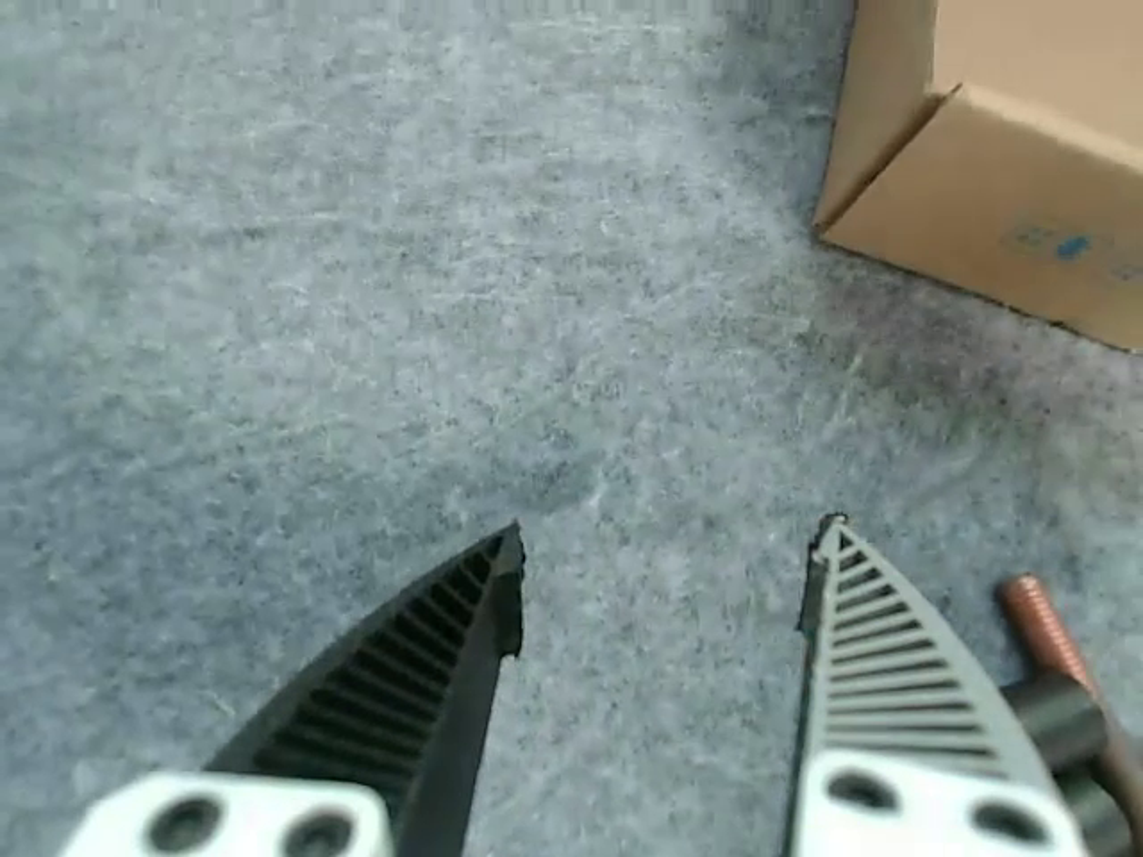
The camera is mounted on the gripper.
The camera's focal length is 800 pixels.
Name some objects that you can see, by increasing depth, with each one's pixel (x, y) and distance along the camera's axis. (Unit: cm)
black cylinder: [1106, 832]; 14.9 cm
brown cardboard box: [993, 149]; 15.6 cm
black cylinder: [1061, 718]; 15.6 cm
copper rod: [1031, 611]; 17.3 cm

